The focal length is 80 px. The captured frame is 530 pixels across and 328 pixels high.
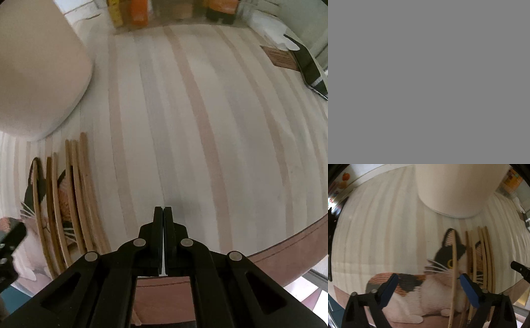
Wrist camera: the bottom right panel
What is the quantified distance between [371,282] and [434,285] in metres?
0.127

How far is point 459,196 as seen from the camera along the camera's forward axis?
9.4 centimetres

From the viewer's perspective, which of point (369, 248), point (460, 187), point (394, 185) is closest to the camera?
point (460, 187)

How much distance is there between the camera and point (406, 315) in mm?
110

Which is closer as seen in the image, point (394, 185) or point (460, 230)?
point (460, 230)

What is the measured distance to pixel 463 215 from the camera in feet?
0.455

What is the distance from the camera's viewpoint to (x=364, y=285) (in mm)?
121

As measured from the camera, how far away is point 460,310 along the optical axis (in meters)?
0.112

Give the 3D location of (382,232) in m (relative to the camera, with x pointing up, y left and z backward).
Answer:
(0.029, 0.093, -0.146)

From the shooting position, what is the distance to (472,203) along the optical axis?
0.104 metres

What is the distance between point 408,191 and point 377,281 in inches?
8.47

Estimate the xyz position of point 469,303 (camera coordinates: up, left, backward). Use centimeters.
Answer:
(-10.9, -7.9, -11.5)

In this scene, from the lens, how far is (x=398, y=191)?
0.170 meters

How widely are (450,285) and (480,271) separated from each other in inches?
2.56

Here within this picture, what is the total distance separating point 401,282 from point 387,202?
18.3 cm

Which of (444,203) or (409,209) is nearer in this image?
(444,203)

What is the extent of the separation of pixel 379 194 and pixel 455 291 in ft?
0.985

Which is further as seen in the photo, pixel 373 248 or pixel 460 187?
pixel 373 248

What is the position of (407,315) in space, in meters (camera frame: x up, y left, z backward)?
(-0.130, 0.041, -0.110)

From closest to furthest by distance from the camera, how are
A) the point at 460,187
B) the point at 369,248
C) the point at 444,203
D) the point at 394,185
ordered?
1. the point at 460,187
2. the point at 444,203
3. the point at 369,248
4. the point at 394,185

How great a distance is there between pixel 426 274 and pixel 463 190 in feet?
0.448

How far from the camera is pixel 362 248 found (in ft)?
0.457

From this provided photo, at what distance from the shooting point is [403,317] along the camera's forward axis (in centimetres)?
10.8
